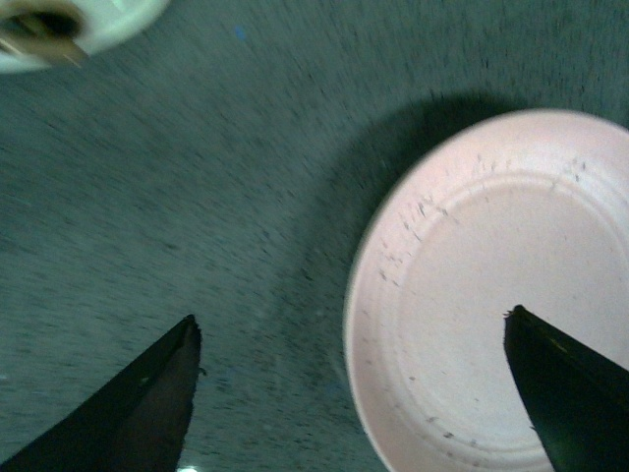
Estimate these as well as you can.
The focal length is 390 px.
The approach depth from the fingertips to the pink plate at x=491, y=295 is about 109 mm.
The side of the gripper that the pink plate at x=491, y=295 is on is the right.
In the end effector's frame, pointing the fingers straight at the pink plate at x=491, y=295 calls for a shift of 98 mm right and 76 mm down.
